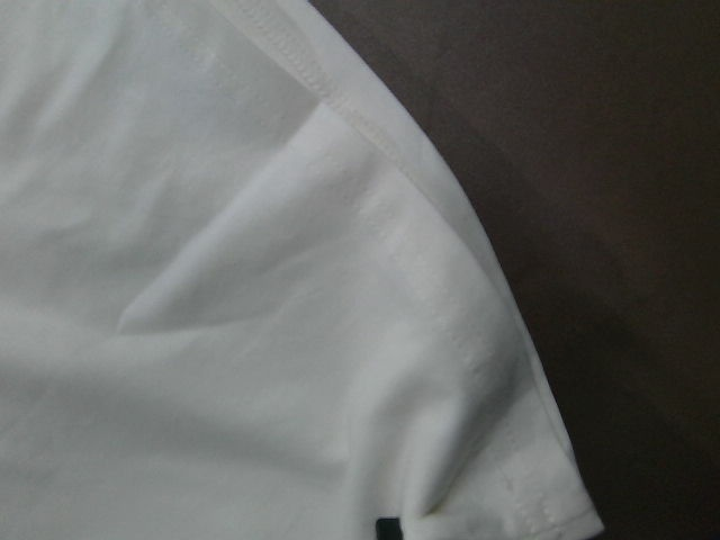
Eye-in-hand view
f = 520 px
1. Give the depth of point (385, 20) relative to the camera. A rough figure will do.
185 millimeters.
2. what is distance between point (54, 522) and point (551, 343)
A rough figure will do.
191 millimeters.
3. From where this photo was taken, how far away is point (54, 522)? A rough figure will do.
192 millimeters.
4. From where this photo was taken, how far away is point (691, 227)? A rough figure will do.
170 millimeters.
